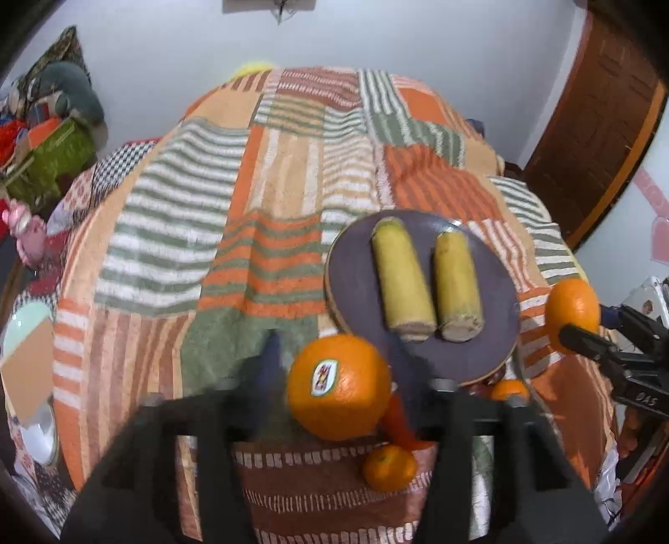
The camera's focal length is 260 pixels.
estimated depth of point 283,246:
24.4 cm
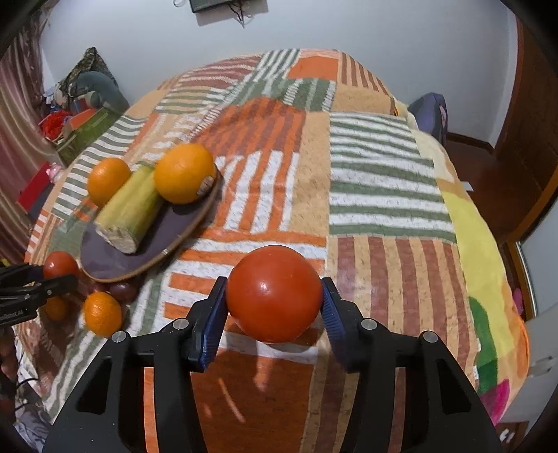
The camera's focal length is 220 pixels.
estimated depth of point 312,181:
19.3 cm
